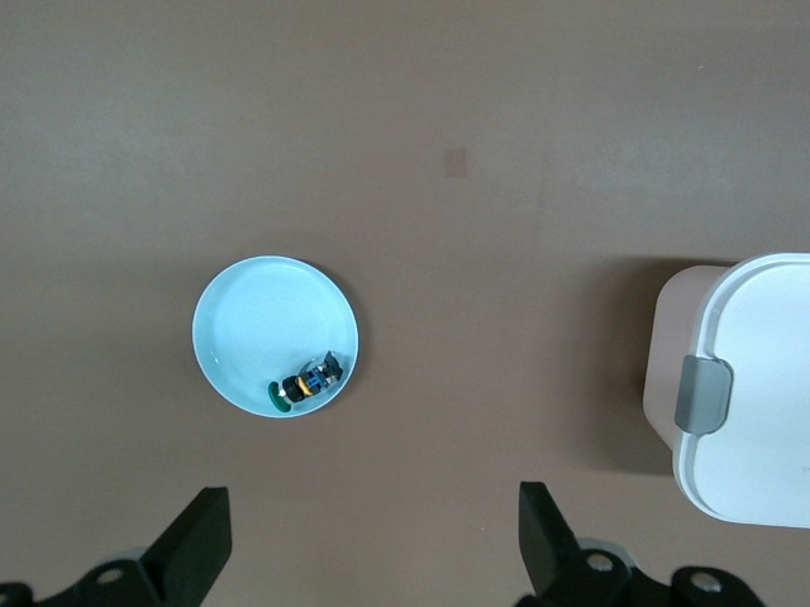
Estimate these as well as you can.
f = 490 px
If this photo were printed as a transparency, would the light blue plate at 271,312 appear on the right or left when viewed face-up?

Left

Which way, left or right, would I slide the gripper in a photo edit to move it toward the grey latch?

Right

Does a leftward nudge carry the grey latch away from the centre or toward the centre of the image?

Toward the centre

Would the light blue plate at 271,312 get closer to the centre if the camera's view shifted right?

No

